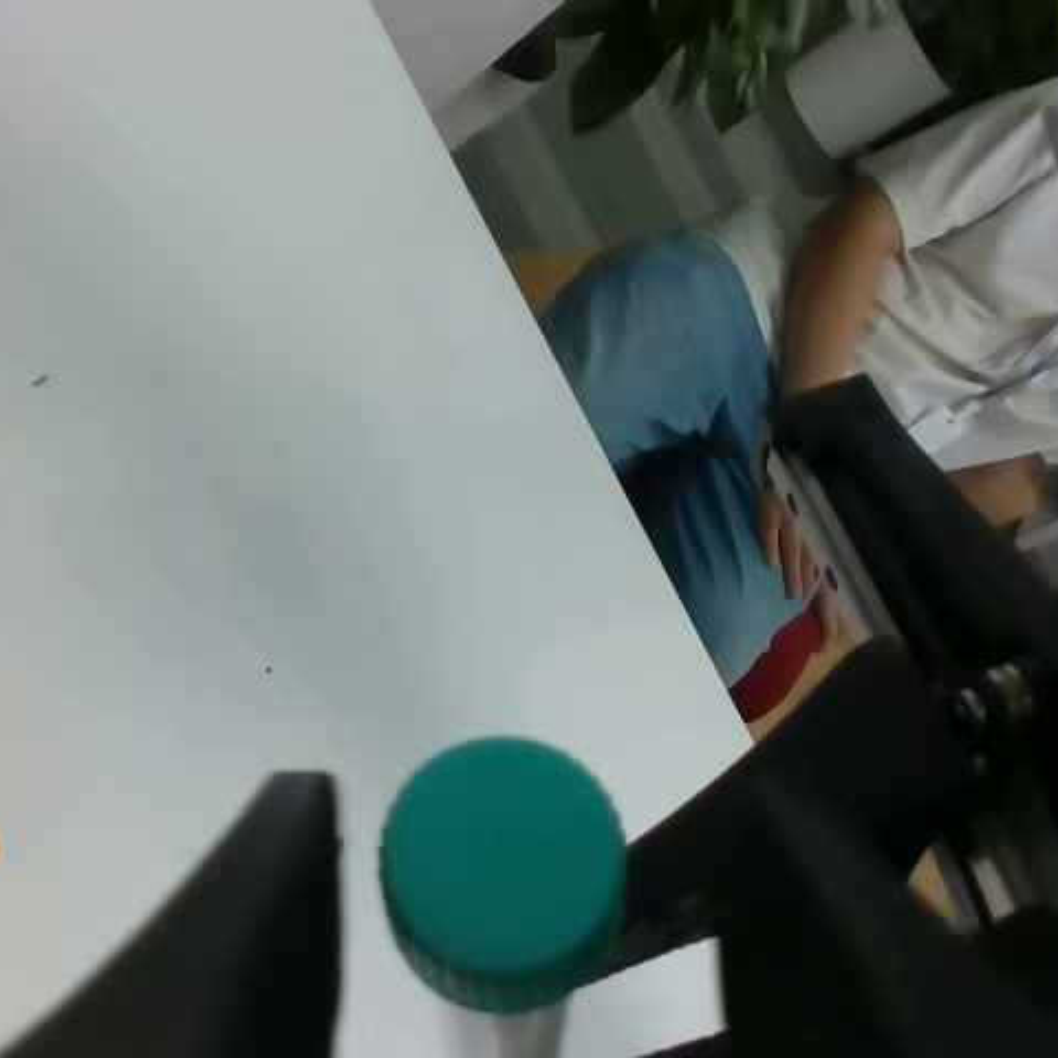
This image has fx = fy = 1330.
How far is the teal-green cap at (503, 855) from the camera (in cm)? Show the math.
True size: about 2.2 cm
Opposite edges: (503, 737), (503, 1015)
Size in the image = 1015 - 737 = 278 px
Depth = focal length * true size / size in the image = 1330 * 2.2 / 278 = 10.5 cm
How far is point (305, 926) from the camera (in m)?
0.093
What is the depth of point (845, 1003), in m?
0.084
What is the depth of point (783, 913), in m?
0.096
